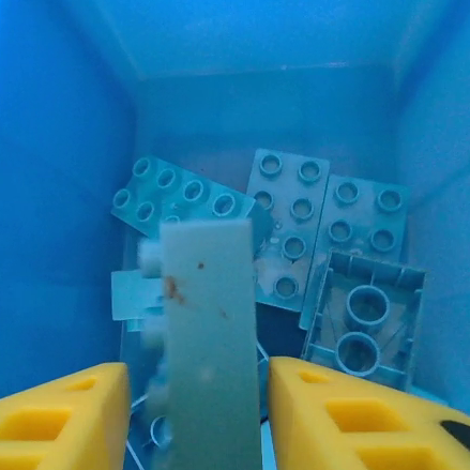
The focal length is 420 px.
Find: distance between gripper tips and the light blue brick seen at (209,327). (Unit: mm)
20mm
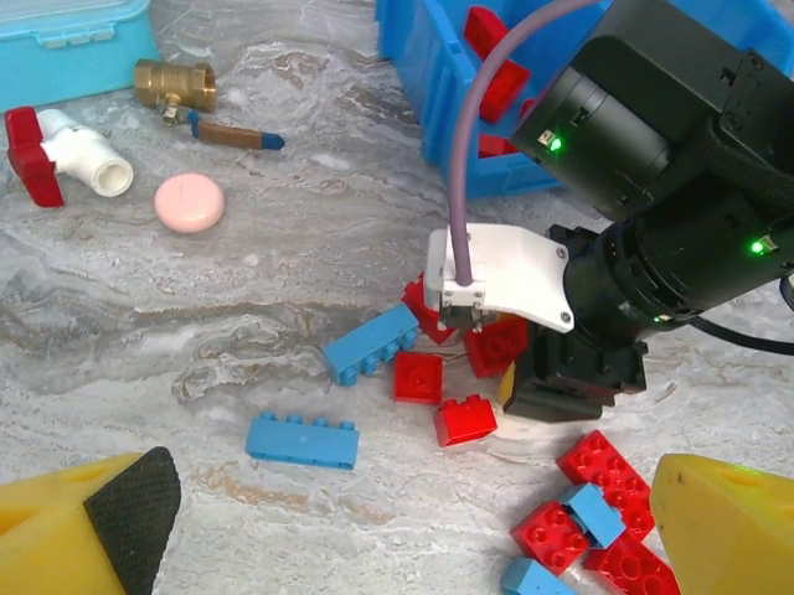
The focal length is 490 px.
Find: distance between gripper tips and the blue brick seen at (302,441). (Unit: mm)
205mm
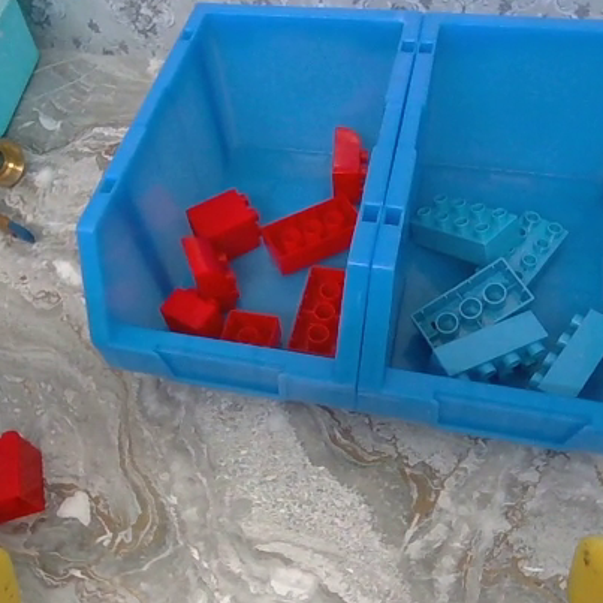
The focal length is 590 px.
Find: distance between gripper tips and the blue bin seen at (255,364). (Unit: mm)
223mm
